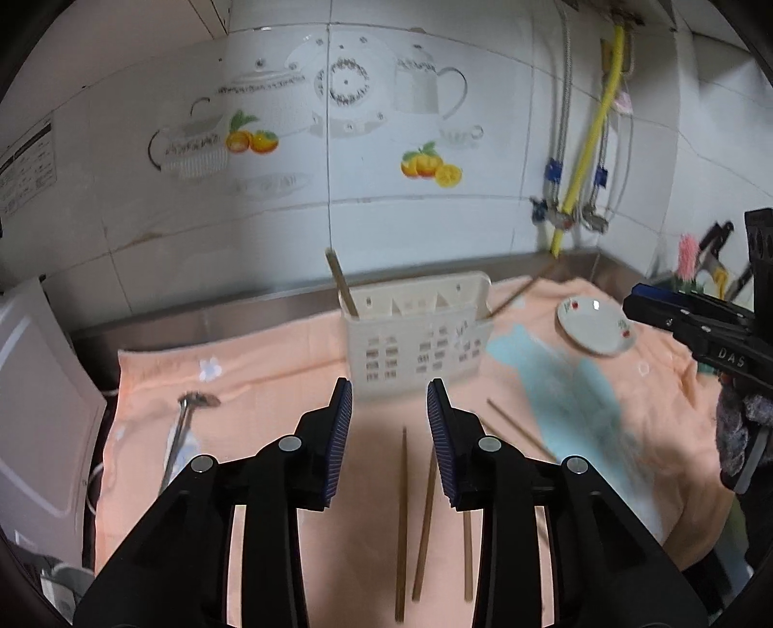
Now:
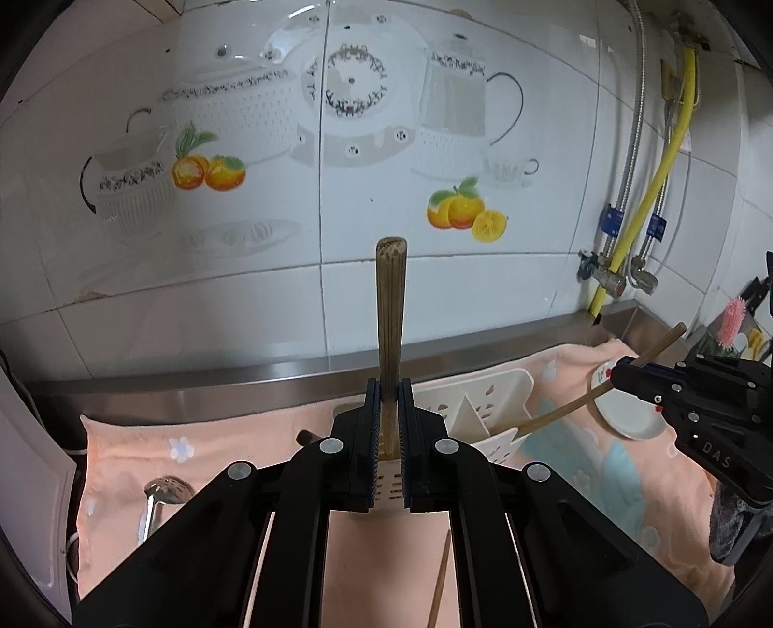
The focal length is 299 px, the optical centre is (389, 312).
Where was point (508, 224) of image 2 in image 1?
[462, 174]
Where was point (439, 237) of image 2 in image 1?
[411, 184]
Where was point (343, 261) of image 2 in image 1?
[344, 201]
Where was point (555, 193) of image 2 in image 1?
[500, 151]
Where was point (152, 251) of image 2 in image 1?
[206, 197]
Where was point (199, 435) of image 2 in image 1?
[228, 352]
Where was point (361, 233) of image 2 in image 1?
[356, 181]
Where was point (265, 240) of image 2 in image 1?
[290, 187]
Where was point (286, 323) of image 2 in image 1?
[303, 249]
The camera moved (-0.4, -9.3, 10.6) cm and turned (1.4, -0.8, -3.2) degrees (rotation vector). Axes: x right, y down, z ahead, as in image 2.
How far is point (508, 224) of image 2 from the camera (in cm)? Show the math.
Match in image 1: (462, 174)
Lens distortion: too large to triangulate
Depth: about 30.1 cm
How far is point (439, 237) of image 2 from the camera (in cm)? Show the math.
Match in image 1: (411, 184)
Lens distortion: too large to triangulate
Depth: about 28.5 cm
